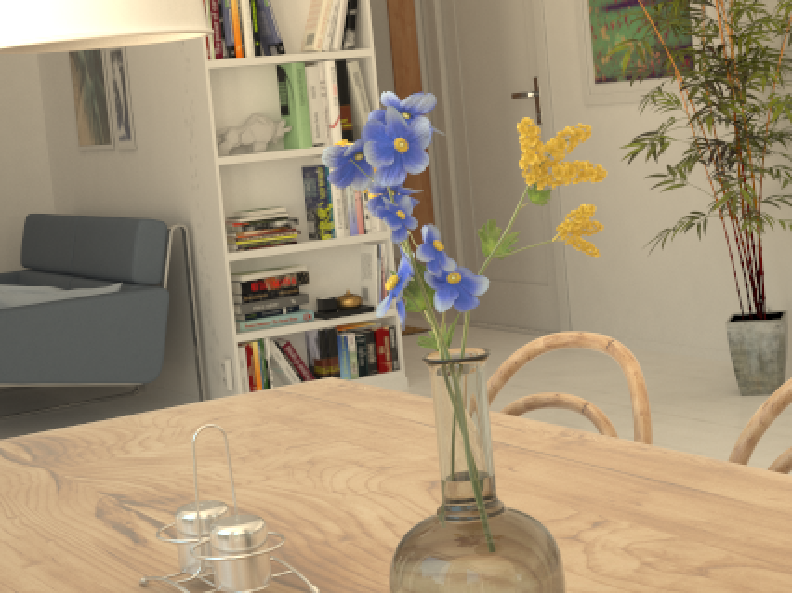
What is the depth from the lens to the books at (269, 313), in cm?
630.0
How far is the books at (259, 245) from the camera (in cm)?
625.5
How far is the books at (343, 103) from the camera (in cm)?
642.9
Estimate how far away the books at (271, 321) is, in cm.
631.5
